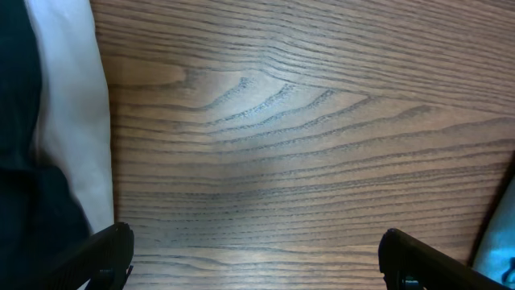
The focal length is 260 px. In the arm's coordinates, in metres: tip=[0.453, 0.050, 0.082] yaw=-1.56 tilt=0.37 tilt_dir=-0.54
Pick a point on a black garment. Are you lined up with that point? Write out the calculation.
Black garment: at (43, 225)
Going straight down, the gripper lands at: (231, 176)
Gap right in the image ≈ -0.103 m
Gap up in the image ≈ -0.016 m
Image right, in the arm's axes = (cos(yaw), sin(yaw)) = (cos(-1.56), sin(-1.56)) = (0.011, -1.000)
Image up, in the arm's axes = (-sin(yaw), cos(yaw)) = (1.000, 0.011)
Move = gap right × image right + gap up × image up = -0.103 × (0.011, -1.000) + (-0.016) × (1.000, 0.011) = (-0.017, 0.103) m
Target = tip + move = (0.453, 0.050) + (-0.017, 0.103) = (0.436, 0.153) m
Distance to move = √((-0.017)² + 0.103²) = 0.104 m
Lined up (within 0.02 m)? 0.104 ≥ 0.02, so no
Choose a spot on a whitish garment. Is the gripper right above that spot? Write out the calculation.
Whitish garment: at (72, 133)
Going straight down, the gripper lands at: (231, 176)
Gap right in the image ≈ -0.087 m
Gap up in the image ≈ 0.033 m
Image right, in the arm's axes = (cos(yaw), sin(yaw)) = (cos(-1.56), sin(-1.56)) = (0.011, -1.000)
Image up, in the arm's axes = (-sin(yaw), cos(yaw)) = (1.000, 0.011)
Move = gap right × image right + gap up × image up = -0.087 × (0.011, -1.000) + 0.033 × (1.000, 0.011) = (0.032, 0.087) m
Target = tip + move = (0.453, 0.050) + (0.032, 0.087) = (0.485, 0.137) m
Distance to move = √(0.032² + 0.087²) = 0.093 m
Lined up (within 0.02 m)? 0.093 ≥ 0.02, so no
